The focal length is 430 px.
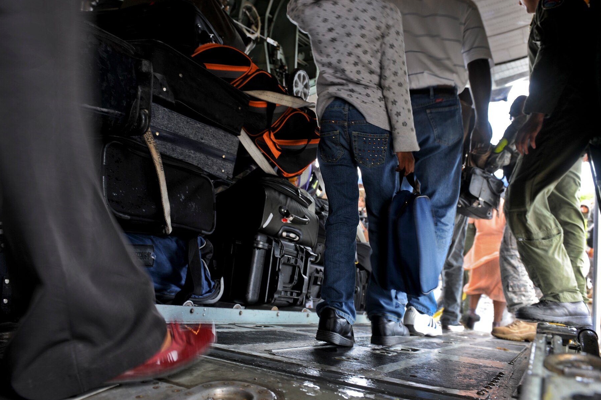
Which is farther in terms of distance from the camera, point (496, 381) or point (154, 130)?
point (154, 130)

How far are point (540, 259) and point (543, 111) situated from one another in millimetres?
724

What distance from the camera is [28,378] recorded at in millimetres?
742

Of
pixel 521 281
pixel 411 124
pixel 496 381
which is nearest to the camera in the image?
pixel 496 381

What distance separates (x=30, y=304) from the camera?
749 mm

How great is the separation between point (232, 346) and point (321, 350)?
0.34 m

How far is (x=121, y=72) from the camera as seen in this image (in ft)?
5.20

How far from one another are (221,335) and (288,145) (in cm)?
123

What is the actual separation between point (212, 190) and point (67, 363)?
1.35 metres

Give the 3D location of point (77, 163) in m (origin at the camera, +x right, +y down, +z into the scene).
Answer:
(-0.40, -0.07, 0.79)

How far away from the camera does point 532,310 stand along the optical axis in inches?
83.4

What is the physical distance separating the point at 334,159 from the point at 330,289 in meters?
0.53

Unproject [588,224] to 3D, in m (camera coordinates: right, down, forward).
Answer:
(3.85, 0.33, 5.72)

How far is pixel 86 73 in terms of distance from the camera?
147cm

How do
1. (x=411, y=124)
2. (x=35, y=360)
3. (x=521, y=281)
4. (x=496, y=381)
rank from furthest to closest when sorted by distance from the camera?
(x=521, y=281) > (x=411, y=124) > (x=496, y=381) > (x=35, y=360)

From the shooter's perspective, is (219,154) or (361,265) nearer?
(219,154)

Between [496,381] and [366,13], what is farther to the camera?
[366,13]

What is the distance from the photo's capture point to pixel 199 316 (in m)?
1.96

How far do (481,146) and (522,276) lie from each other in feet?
3.34

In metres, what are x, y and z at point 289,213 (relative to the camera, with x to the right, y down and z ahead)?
(-0.07, 0.08, 2.52)

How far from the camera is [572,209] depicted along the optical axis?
253 centimetres

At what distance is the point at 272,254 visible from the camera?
2.48 metres

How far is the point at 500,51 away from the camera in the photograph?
669 cm
